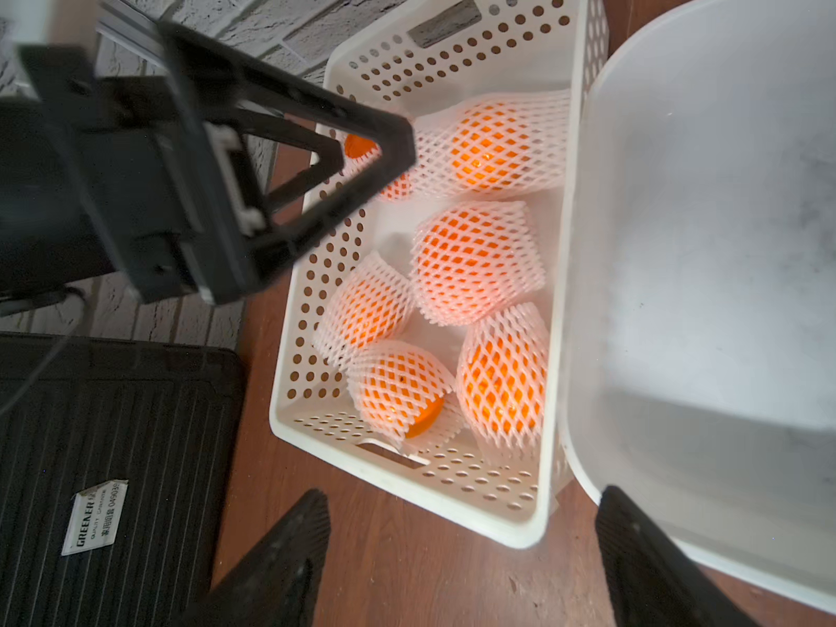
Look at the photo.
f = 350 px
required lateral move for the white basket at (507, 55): Right
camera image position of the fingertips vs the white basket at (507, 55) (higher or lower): Lower
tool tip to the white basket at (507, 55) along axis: 0.301 m
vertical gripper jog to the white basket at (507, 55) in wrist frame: 0.134 m up
